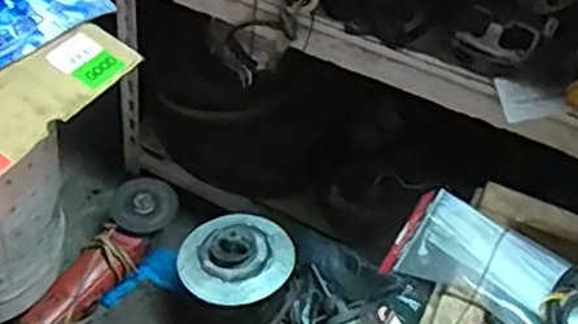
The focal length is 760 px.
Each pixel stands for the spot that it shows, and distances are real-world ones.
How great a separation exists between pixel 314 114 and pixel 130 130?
0.932 ft

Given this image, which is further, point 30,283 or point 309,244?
point 309,244

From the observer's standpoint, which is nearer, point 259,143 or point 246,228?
point 246,228

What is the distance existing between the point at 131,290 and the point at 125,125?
258mm

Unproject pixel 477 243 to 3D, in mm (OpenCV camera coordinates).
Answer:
(178, 77, 739)

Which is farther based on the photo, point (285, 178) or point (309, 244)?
point (285, 178)

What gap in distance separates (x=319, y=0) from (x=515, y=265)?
36.2cm

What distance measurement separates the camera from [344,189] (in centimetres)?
106.0

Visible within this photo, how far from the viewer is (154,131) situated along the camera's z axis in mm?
1156

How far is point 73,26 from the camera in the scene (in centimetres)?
74.8

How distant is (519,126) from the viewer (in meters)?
0.815

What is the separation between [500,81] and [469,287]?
23.6 centimetres

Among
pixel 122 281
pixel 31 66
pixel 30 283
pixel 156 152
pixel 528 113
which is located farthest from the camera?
pixel 156 152

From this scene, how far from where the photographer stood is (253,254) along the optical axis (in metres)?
0.979

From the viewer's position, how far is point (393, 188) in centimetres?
103.7

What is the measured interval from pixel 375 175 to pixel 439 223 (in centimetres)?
28.4

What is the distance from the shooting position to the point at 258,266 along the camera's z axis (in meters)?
0.973

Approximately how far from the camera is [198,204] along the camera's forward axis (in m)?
1.095

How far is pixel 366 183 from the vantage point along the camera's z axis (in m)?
1.041

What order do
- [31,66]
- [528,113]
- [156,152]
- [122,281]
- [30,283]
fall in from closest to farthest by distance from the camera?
1. [31,66]
2. [528,113]
3. [30,283]
4. [122,281]
5. [156,152]

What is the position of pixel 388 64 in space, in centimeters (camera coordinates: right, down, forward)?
(11.2, -11.2, 88.0)

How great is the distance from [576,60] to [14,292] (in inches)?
27.89

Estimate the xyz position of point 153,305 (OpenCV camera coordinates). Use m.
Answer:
(-0.188, 0.199, 1.041)
